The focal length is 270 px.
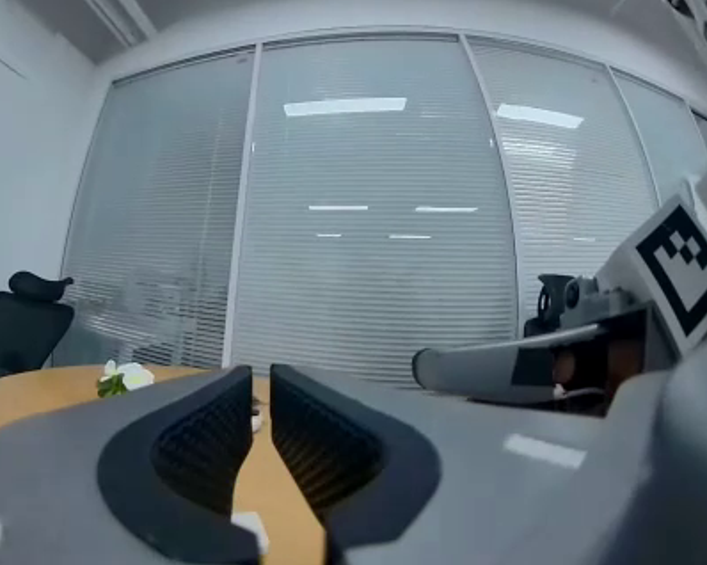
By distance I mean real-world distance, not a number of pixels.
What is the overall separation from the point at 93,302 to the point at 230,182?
95.2 cm

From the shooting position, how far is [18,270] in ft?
2.181

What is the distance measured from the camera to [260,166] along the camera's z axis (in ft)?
3.362

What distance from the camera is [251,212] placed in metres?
1.013

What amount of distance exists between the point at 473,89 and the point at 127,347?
206.1cm

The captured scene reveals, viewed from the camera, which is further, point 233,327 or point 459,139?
point 459,139

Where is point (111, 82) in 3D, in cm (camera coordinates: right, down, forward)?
(-149.9, -131.3, 95.3)

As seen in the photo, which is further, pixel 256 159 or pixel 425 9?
pixel 425 9

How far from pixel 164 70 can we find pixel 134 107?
12.20 inches

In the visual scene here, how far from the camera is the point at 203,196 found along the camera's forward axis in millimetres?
1003

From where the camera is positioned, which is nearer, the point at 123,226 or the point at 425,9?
the point at 123,226

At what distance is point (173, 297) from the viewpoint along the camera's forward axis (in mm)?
974

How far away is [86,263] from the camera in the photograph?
928 millimetres

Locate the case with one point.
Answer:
[254,530]

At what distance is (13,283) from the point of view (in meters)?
0.586

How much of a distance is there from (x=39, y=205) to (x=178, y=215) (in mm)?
899

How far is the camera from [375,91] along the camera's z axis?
1087mm

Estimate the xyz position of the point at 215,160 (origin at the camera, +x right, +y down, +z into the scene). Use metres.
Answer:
(-0.601, -0.554, 1.014)
